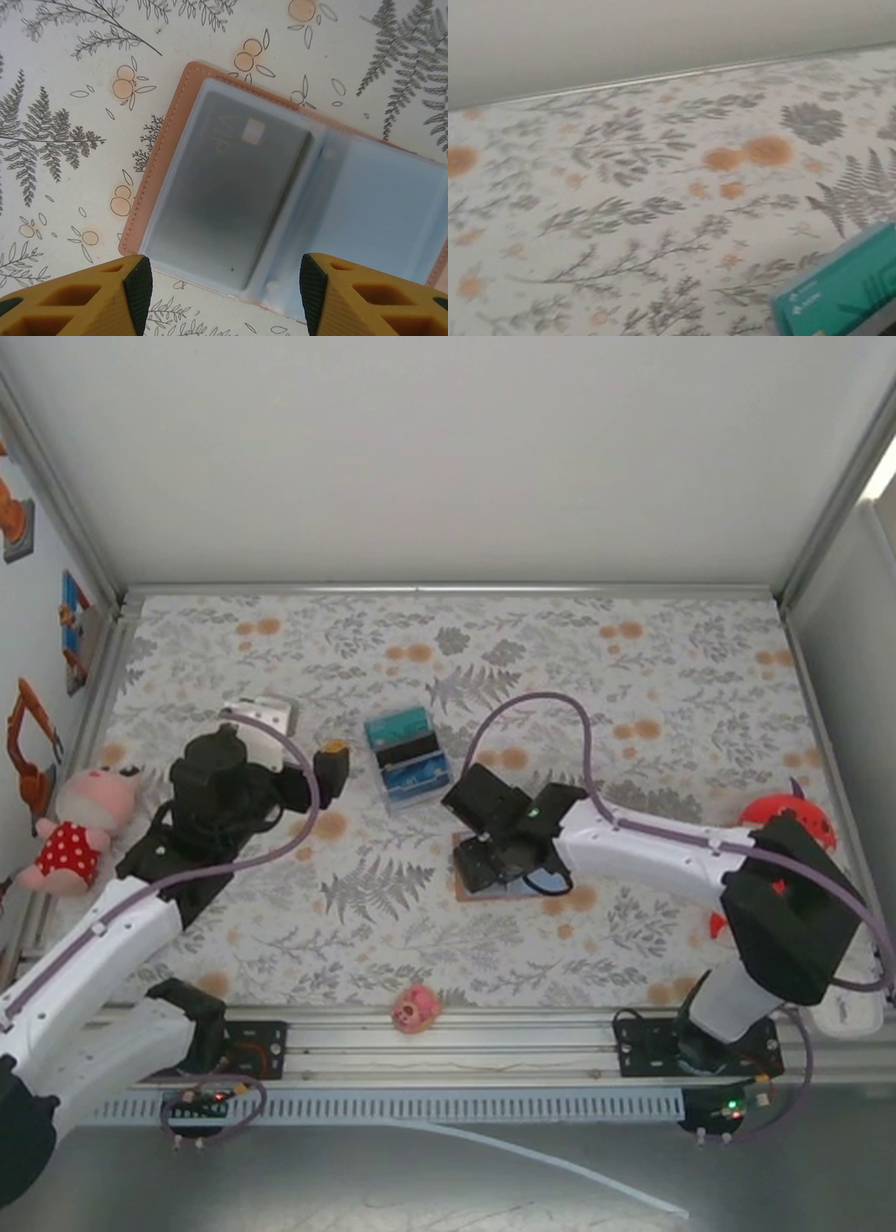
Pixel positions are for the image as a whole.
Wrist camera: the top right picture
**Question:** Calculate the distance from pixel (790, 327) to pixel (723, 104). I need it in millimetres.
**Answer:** Approximately 289 millimetres

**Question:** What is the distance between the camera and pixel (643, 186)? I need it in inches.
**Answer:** Approximately 17.6 inches

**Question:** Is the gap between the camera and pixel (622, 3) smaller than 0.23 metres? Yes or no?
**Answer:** No

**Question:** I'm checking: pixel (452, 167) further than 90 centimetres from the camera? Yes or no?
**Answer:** No

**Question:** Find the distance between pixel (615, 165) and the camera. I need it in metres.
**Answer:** Approximately 0.467 metres

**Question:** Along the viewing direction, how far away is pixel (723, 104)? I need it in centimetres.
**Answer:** Approximately 52.3 centimetres

